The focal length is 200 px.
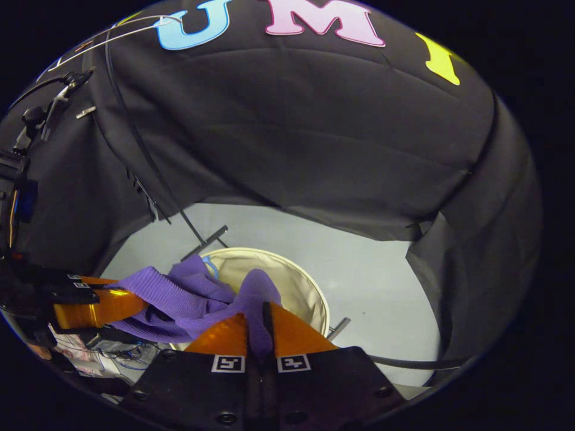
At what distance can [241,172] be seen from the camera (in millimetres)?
834

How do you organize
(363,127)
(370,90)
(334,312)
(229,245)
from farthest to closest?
(229,245) > (334,312) > (363,127) > (370,90)

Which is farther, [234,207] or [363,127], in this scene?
[234,207]

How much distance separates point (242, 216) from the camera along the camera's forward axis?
1.04 meters

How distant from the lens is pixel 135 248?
36.25 inches

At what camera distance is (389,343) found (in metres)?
0.59

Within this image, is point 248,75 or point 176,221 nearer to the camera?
point 248,75

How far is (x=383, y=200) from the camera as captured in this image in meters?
0.83

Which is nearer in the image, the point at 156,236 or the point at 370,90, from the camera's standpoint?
the point at 370,90

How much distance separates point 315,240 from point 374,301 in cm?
44.7

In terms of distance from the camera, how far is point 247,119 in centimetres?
63.3

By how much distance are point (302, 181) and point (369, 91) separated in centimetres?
50.1

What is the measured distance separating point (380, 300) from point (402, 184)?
591 mm

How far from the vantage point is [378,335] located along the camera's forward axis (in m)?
0.63

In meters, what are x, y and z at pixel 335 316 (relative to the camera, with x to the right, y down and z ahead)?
(0.222, 0.481, 0.699)

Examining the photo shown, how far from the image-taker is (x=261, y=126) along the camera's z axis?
0.65 metres

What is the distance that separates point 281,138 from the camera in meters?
0.67

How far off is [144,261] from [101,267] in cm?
34.3

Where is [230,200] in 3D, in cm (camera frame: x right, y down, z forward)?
(-32.8, -10.2, 107.3)

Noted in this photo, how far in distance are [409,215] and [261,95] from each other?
3.004 feet

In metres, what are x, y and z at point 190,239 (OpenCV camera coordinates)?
(-0.555, 0.159, 0.998)

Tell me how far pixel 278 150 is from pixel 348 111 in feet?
1.06

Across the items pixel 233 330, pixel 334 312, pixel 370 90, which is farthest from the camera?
pixel 334 312
